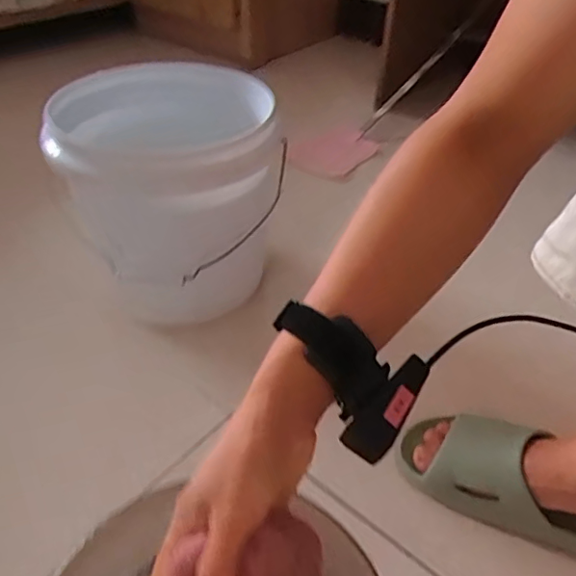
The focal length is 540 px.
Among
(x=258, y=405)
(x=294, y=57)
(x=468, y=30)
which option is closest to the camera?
(x=258, y=405)

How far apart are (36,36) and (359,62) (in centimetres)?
85.5

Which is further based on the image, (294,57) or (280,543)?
(294,57)

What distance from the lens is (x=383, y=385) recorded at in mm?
341

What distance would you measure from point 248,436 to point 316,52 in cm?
134.7

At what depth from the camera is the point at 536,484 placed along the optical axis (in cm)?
46.4

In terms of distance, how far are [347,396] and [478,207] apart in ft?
0.477

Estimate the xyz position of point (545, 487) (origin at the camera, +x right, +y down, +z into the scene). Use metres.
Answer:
(0.220, 0.171, 0.460)

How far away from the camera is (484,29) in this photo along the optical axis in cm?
123.4

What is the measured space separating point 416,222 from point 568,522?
335mm

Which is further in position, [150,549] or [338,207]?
[338,207]

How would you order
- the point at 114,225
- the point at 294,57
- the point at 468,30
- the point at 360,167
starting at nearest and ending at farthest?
the point at 114,225 < the point at 360,167 < the point at 468,30 < the point at 294,57

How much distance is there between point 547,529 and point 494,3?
1231mm

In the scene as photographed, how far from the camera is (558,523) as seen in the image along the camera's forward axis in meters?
0.481

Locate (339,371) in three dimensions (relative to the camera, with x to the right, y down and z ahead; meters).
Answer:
(0.031, 0.050, 0.323)

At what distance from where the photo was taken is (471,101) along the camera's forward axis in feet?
1.037

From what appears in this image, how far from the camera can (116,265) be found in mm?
629

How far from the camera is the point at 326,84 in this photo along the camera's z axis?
1424mm

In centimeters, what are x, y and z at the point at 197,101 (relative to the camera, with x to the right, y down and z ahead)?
(-12.4, -25.7, 74.2)

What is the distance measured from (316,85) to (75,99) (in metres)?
0.891

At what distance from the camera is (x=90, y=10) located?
1511 mm

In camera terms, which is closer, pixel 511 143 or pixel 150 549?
pixel 511 143

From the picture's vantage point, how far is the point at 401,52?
1.199 meters
